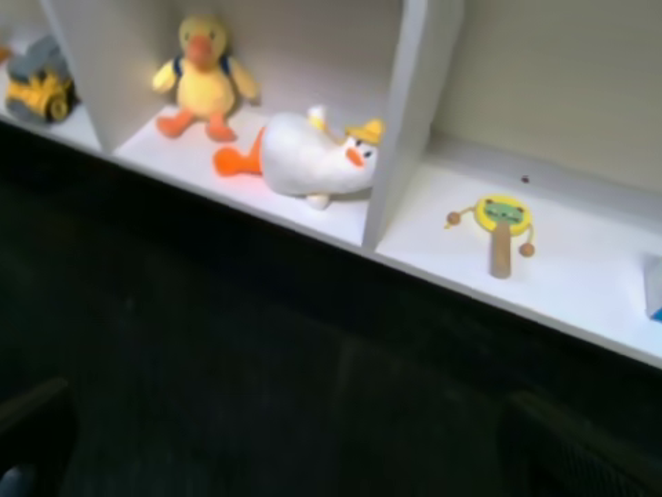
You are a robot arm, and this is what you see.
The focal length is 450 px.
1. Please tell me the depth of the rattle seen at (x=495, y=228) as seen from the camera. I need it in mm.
440
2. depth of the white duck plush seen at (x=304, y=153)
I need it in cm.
41.0
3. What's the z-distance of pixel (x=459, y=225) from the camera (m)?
0.453
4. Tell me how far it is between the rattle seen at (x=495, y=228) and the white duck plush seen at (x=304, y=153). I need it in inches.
7.6
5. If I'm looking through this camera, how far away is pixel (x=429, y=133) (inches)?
21.0
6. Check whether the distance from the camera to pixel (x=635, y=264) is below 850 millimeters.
yes
